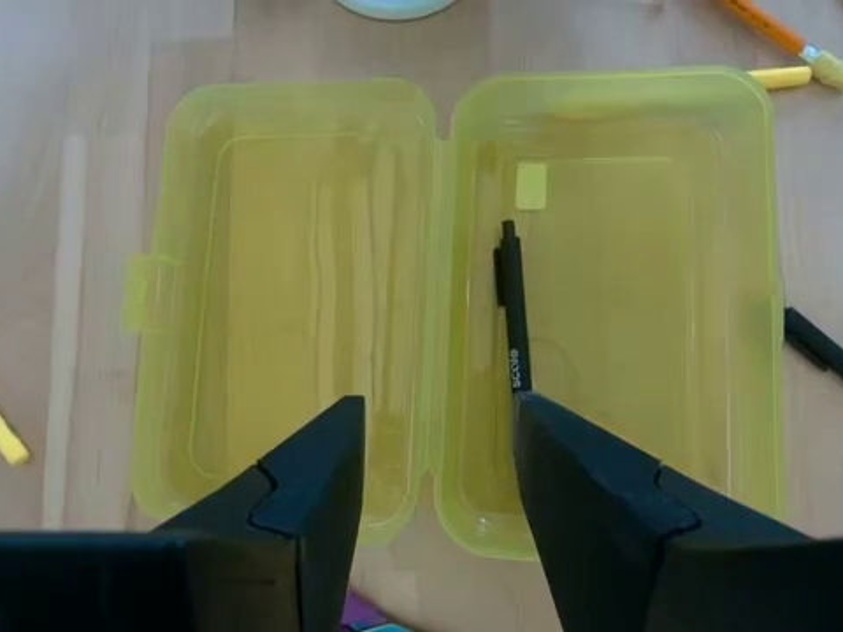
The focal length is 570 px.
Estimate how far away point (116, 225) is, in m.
0.30
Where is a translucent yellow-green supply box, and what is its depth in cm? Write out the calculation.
Position in the image: (313, 287)
Edges: (137, 329), (780, 307)
Size in the image = sqrt((780 - 137)**2 + (329 - 307)**2) = 643 px
Actual size ~ 31.9 cm
Depth = focal length * actual size / size in the image = 570 * 31.9 / 643 = 28.3 cm
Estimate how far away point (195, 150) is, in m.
0.30
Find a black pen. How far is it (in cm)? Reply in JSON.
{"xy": [810, 341], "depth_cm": 26.9}
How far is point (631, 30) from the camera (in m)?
0.30
